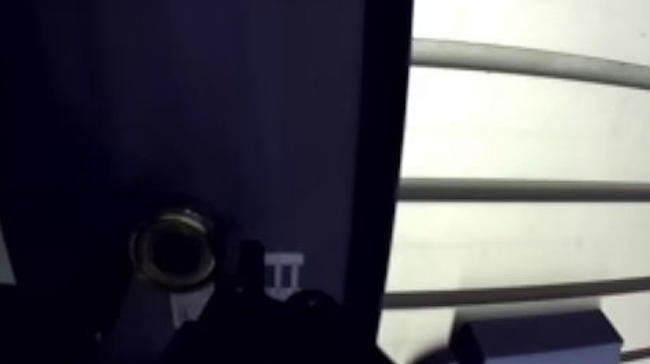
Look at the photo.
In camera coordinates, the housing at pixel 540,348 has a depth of 0.203 m.
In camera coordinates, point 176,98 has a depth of 0.160 m.
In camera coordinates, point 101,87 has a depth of 0.156 m.
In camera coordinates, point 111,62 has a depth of 0.153 m.
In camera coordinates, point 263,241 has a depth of 0.184 m.
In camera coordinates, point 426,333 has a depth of 0.218 m.
